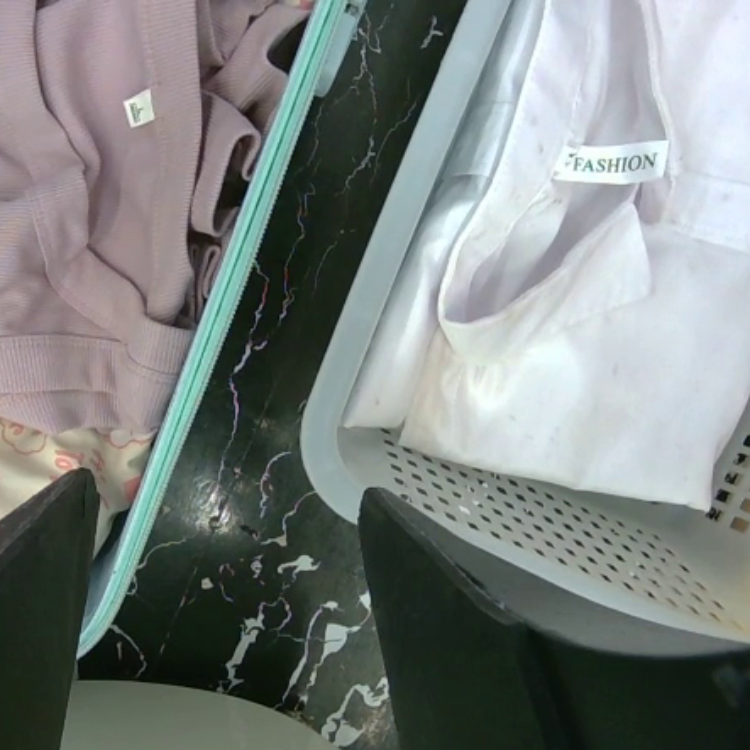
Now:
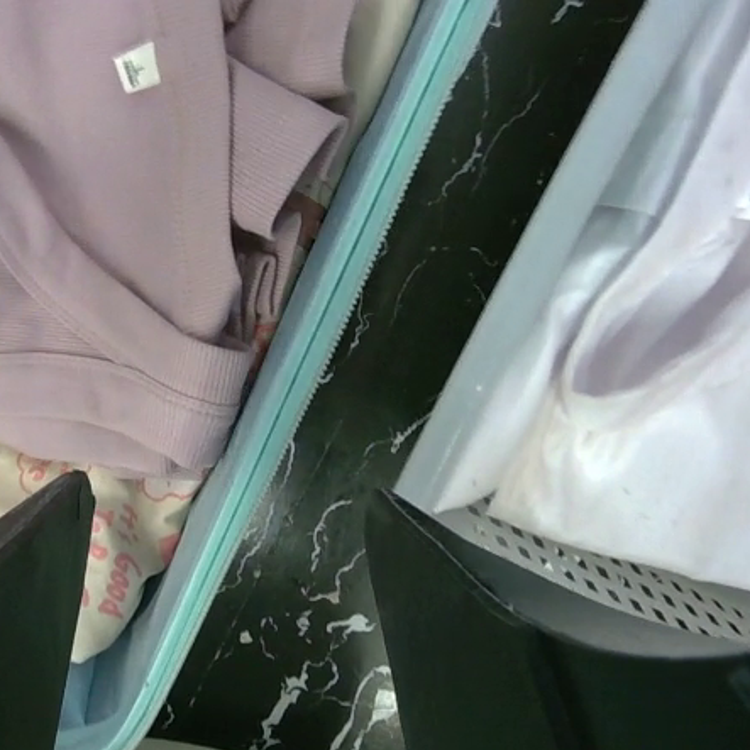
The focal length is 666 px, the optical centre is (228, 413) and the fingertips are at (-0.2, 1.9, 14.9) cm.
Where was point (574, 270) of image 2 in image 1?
[435, 224]
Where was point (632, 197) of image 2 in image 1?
[473, 165]
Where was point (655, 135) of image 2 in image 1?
[484, 118]
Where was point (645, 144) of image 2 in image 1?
[478, 126]
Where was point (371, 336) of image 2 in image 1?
[297, 307]
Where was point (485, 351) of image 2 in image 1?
[368, 285]
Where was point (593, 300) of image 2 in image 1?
[452, 245]
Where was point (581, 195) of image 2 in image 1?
[428, 161]
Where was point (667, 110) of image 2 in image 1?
[491, 100]
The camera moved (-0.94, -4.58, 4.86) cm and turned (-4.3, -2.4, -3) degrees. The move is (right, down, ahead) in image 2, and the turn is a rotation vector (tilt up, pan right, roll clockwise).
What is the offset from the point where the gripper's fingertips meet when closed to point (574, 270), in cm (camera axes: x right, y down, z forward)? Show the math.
In image 1: (435, 224)
Lens distortion: small
Corrected for the turn = (435, 224) rotated by (4.3, 2.4, 3) degrees = (483, 178)
Parallax in y = 178 - 270 = -92 px
Pixels from centre = 178 - 413 = -235 px
Depth = (focal length × move down - pixels from centre × move ahead) / parallax = (666 × (-4.58) - (-235) × 4.86) / (-92) = (-3050.28 - (-1142.1)) / (-92) = -1908.18 / (-92) = 20.7 cm
Right of the camera = (x - centre x) × depth / focal length = (574 - 228) × 20.7 / 666 = 10.8 cm
Down from the camera = (y - centre y) × depth / focal length = (270 - 413) × 20.7 / 666 = -4.4 cm
Offset = (right, down, depth) - fingertips = (10.8, -4.4, 20.7) - (-0.2, 1.9, 14.9) = (11.0, -6.3, 5.8) cm
Would the fingertips close on that exact spot? no
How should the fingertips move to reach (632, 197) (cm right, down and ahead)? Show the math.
In image 1: (473, 165)
Lens distortion: small
Corrected for the turn = (473, 165) rotated by (4.3, 2.4, 3) degrees = (528, 116)
Parallax in x = 528 - 632 = -104 px
Pixels from centre = 528 - 228 = 300 px
Depth = (focal length × move right - pixels from centre × move ahead) / parallax = (666 × (-0.94) - 300 × 4.86) / (-104) = (-626.04 - 1458) / (-104) = -2084.04 / (-104) = 20.0 cm
Right of the camera ≈ 12.3 cm
Down from the camera ≈ -6.6 cm
Offset = (right, down, depth) - fingertips = (12.3, -6.6, 20.0) - (-0.2, 1.9, 14.9) = (12.5, -8.5, 5.1) cm
Would the fingertips close on that exact spot? no
